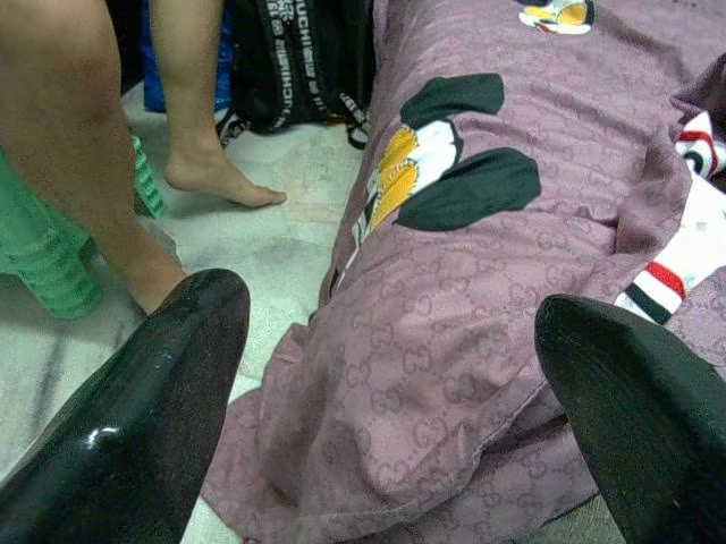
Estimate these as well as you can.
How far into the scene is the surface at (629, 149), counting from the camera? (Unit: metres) ~0.352 metres.
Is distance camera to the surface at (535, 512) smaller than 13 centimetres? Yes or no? No.
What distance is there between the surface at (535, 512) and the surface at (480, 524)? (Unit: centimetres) ~2.3 centimetres.
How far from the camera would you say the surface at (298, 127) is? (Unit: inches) ~47.4 inches.
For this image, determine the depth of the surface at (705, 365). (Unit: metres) ~0.066 metres.
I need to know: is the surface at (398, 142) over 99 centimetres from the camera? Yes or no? No.
